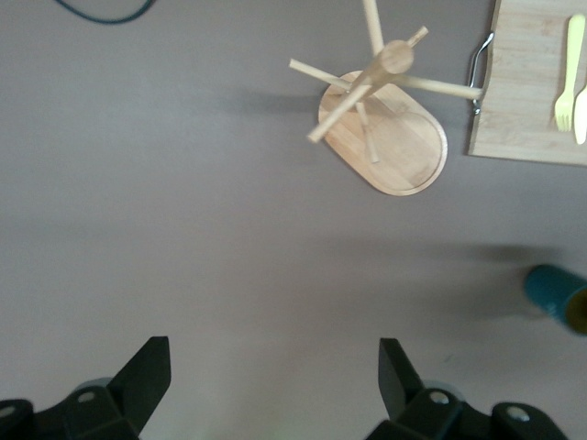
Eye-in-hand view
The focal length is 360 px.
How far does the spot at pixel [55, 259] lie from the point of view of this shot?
600 millimeters.
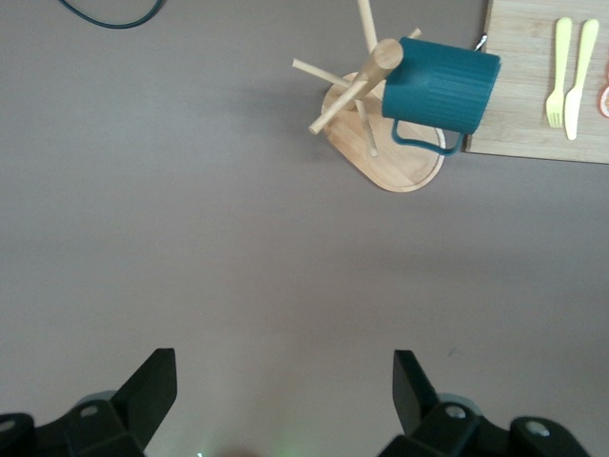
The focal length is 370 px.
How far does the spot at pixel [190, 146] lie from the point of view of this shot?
599 millimeters.
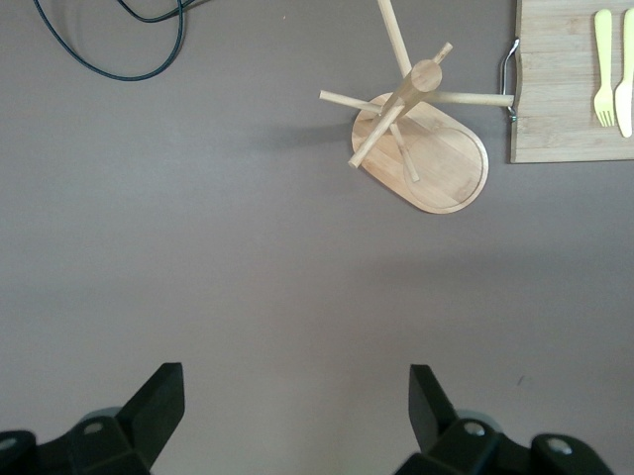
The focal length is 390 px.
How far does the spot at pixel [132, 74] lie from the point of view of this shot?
579 millimeters.
